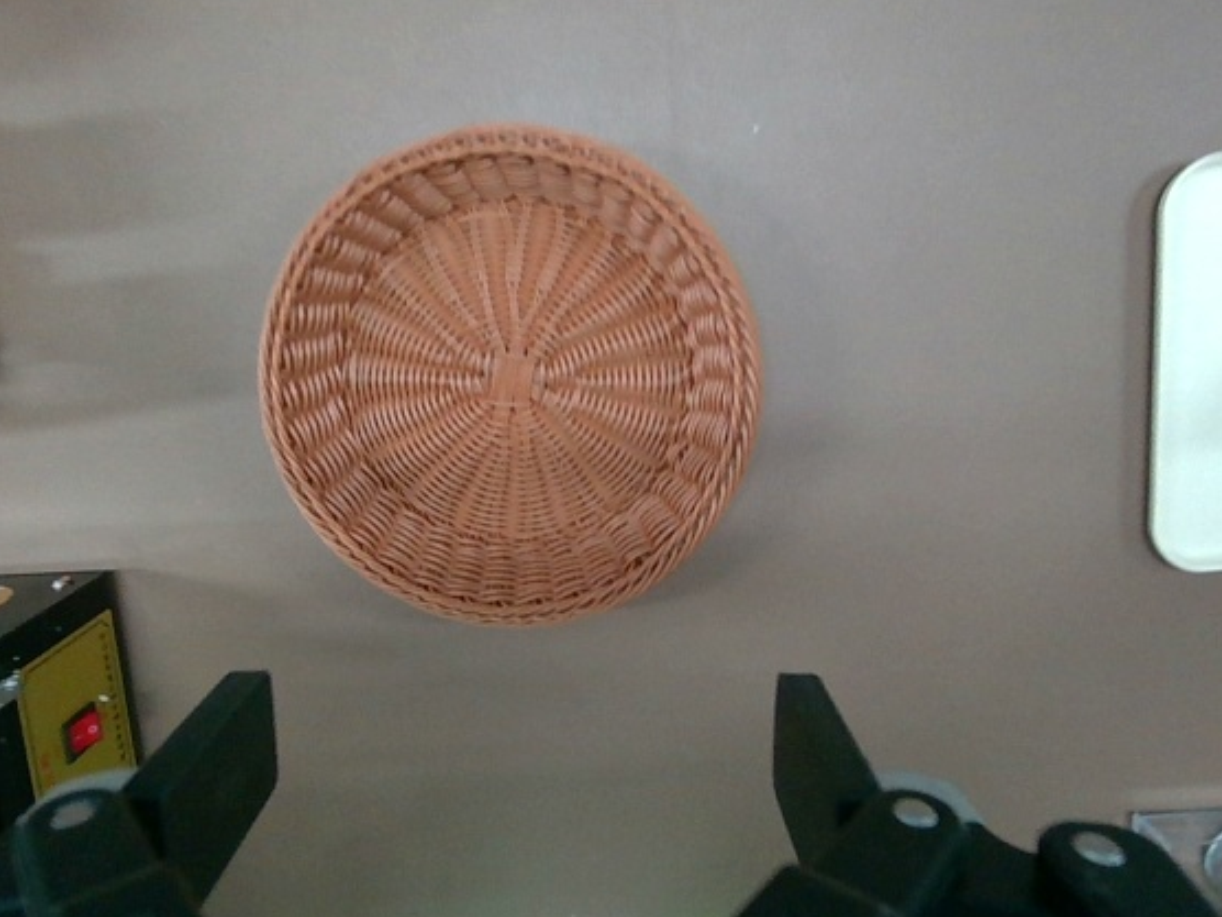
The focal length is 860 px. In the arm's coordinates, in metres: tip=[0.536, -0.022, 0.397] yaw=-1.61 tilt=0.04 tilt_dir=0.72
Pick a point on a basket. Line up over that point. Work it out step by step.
Basket: at (513, 377)
Going straight down, the gripper lands at: (589, 415)
Error right in the picture ≈ -0.047 m
Error up in the picture ≈ 0.024 m
Picture right, in the arm's axes = (cos(yaw), sin(yaw)) = (cos(-1.61), sin(-1.61)) = (-0.039, -0.999)
Picture up, in the arm's axes = (-sin(yaw), cos(yaw)) = (0.999, -0.039)
Move = error right * picture right + error up * picture up = -0.047 * (-0.039, -0.999) + 0.024 * (0.999, -0.039) = (0.026, 0.046) m
Target = tip + move = (0.536, -0.022) + (0.026, 0.046) = (0.562, 0.024) m
Length of the move = sqrt(0.026^2 + 0.046^2) = 0.053 m
Lined up to begin with (within 0.02 m)? 0.053 >= 0.02, so no
